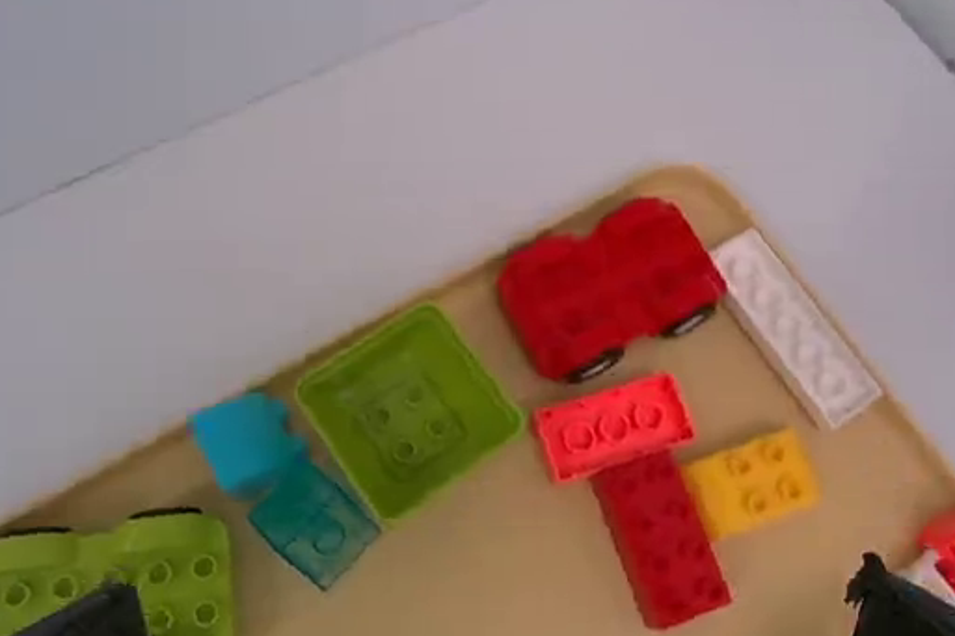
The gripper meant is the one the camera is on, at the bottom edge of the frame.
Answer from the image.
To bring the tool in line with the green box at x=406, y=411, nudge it left.
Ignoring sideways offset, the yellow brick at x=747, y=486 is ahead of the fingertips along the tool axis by 7 inches.
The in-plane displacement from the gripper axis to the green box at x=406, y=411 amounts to 2 inches to the left and 3 inches down.
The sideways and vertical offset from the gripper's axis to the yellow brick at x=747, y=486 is 4 inches to the right and 4 inches down.
